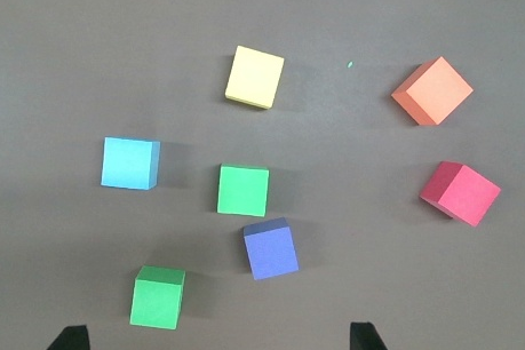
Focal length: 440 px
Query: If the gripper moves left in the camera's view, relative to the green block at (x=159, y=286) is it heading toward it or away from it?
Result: toward it
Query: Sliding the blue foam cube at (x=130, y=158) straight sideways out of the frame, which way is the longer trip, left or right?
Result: right
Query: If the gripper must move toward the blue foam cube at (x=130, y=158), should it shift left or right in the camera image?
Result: left
